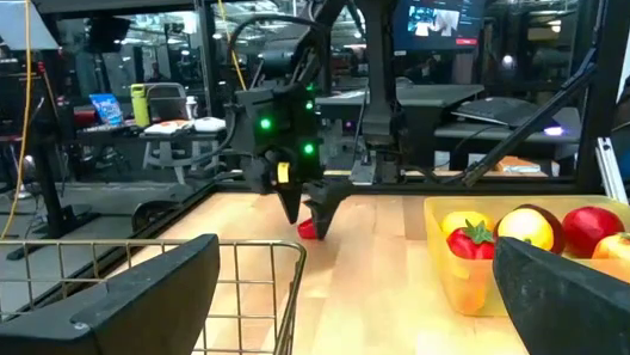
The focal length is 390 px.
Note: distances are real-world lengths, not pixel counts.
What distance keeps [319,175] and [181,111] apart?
1.896 meters

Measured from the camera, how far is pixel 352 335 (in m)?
0.369

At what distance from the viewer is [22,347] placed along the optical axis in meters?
0.045

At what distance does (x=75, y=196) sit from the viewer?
126.70 inches

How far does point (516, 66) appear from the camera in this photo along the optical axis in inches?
117.49

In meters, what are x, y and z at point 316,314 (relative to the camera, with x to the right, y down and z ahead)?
(0.002, 0.144, 0.403)

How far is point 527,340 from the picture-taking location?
9.0cm

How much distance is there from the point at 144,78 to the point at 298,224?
3392 millimetres

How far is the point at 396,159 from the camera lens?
0.747m

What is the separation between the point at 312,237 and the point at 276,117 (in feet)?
0.633

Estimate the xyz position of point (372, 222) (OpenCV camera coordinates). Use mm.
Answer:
(94, 74, 625)

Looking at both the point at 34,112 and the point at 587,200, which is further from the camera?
the point at 34,112

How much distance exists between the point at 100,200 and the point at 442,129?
2885 millimetres

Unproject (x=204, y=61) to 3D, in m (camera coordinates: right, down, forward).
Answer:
(-0.900, -0.946, 3.191)

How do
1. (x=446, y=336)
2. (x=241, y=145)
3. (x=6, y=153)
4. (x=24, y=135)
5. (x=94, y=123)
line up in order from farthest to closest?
(x=6, y=153) > (x=94, y=123) > (x=24, y=135) > (x=241, y=145) > (x=446, y=336)

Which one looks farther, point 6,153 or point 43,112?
point 6,153

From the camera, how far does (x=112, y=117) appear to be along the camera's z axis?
2.217 meters

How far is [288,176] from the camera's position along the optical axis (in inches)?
20.04

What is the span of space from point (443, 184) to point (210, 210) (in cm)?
45.1

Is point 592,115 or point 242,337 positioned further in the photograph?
point 592,115

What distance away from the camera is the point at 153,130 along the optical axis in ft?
6.685

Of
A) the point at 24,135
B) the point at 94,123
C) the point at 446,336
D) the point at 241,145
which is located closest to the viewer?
the point at 446,336

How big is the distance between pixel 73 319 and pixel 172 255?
1.18 inches
